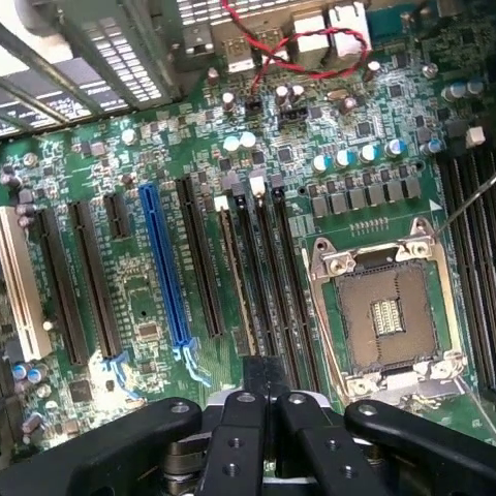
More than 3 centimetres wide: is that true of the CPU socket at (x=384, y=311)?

Yes

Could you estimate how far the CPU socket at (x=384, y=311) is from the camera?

The CPU socket at (x=384, y=311) sits about 228 millimetres away.

